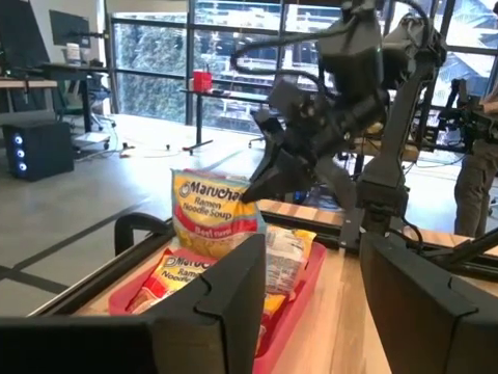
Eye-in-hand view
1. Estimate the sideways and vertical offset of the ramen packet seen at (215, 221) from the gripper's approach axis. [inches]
left 3.9 inches and down 4.7 inches
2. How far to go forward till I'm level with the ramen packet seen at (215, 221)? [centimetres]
about 27.3 centimetres
